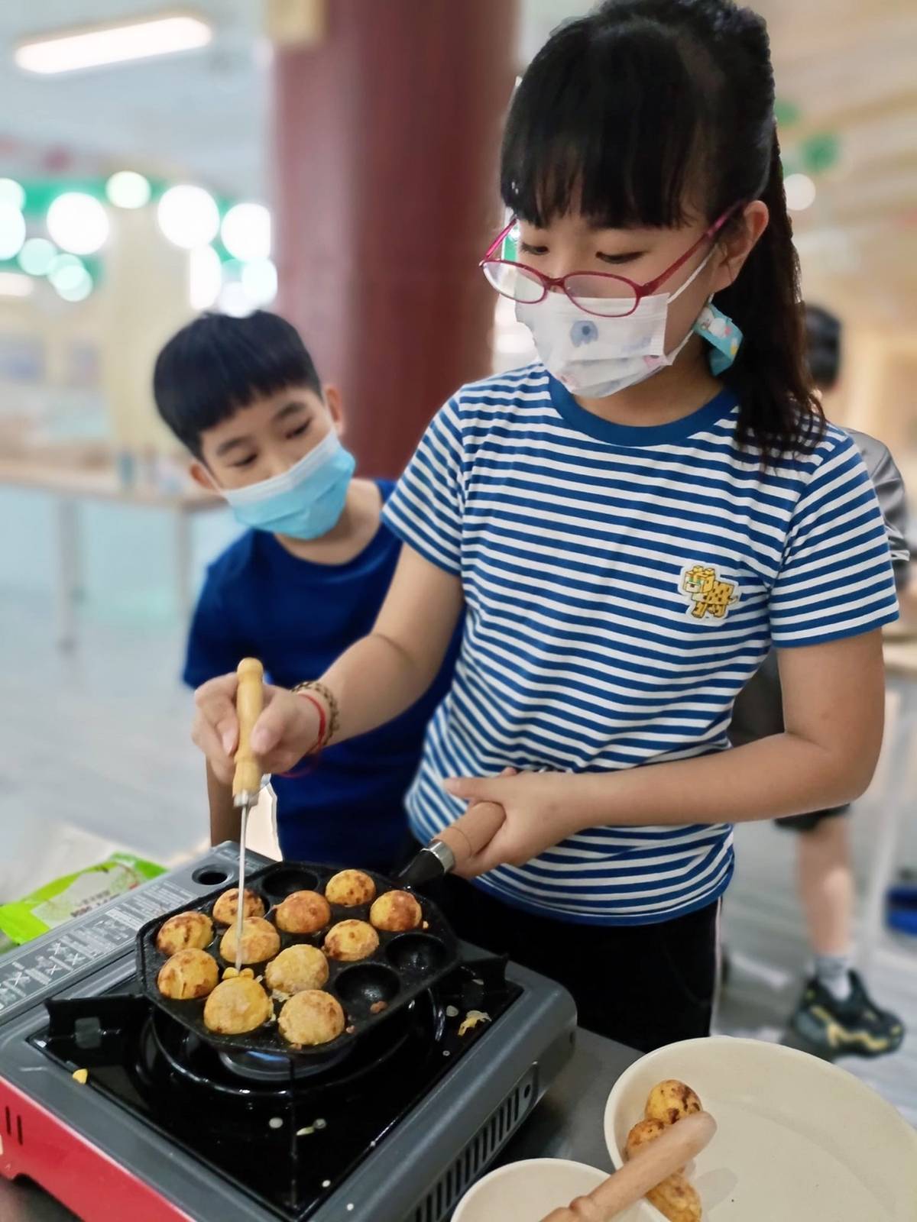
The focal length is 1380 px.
**Question:** Along whichever side is longest, how long is the wooden-handled skewer seen at <247, 767>?
**Answer:** 19.3cm.

**Question:** The pink eyeglasses seen at <584, 282> length?
**Answer:** 15.6cm.

